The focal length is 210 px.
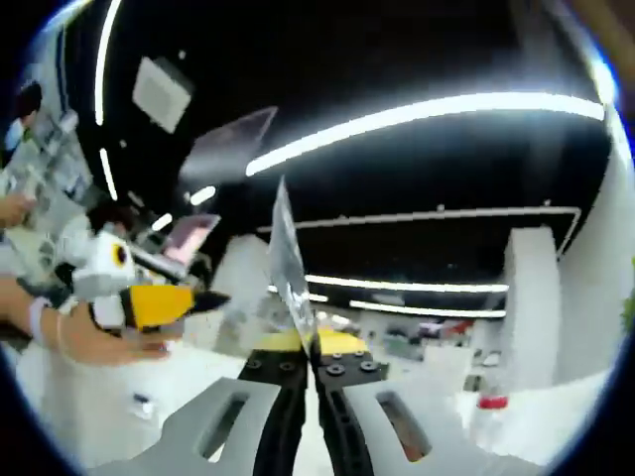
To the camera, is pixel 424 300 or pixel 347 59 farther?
pixel 424 300

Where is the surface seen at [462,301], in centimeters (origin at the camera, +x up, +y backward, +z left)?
(-158.8, -401.7, -360.6)

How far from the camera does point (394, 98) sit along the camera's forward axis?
1566 mm

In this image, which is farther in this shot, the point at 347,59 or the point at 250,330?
the point at 250,330

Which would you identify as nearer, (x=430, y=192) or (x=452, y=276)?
(x=430, y=192)

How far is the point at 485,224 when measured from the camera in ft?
7.339

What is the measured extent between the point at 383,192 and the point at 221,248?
4.042 meters

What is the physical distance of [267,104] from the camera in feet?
6.668

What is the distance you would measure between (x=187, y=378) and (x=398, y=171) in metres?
2.652

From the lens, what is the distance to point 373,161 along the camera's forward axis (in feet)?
7.786

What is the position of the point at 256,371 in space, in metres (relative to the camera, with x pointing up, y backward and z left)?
(-0.052, -0.068, 0.023)

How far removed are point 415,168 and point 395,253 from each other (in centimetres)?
191.8

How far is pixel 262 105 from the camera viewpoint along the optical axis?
2.056m

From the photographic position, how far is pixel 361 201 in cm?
306.8

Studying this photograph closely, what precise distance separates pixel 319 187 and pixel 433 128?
1874mm

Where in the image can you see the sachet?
[286, 268]

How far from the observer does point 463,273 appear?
11.190ft

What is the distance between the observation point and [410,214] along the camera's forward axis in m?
2.645
